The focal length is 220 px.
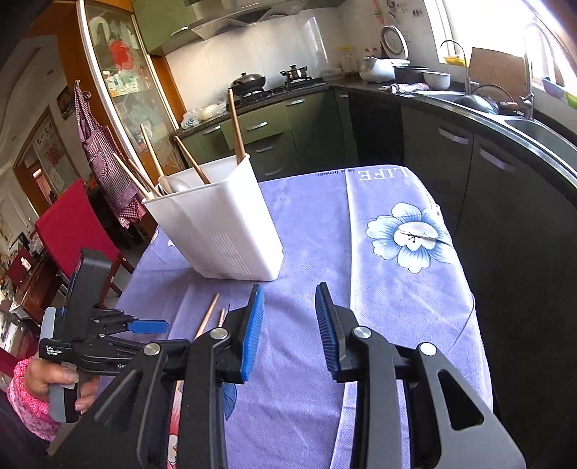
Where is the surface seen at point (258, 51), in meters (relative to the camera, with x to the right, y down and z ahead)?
(-0.262, -1.718, 1.498)

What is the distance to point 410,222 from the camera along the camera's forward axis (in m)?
0.297

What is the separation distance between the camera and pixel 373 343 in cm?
7.0

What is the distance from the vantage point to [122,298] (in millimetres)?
352

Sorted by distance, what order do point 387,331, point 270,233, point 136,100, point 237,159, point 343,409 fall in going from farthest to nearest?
point 136,100 → point 270,233 → point 237,159 → point 387,331 → point 343,409

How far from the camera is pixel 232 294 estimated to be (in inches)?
11.61

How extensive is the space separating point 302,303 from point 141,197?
1.345 metres

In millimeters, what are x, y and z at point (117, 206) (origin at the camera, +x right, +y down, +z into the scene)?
(-1023, -188, 1047)

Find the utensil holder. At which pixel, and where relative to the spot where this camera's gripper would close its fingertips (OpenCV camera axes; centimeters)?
(220, 224), offset (-7.1, -5.1, 9.8)

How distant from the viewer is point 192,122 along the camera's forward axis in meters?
1.569

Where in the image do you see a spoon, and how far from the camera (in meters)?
[176, 183], 0.267 meters

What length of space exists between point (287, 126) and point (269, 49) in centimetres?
96.5

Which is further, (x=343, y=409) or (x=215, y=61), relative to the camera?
(x=215, y=61)

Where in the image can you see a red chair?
[71,224]

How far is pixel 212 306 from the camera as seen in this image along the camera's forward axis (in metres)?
0.285

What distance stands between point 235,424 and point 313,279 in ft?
0.651

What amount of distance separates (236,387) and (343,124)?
1.718m

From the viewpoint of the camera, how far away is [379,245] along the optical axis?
0.935ft

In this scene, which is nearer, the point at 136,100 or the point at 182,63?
the point at 136,100

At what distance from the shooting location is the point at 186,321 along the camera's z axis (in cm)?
27.8
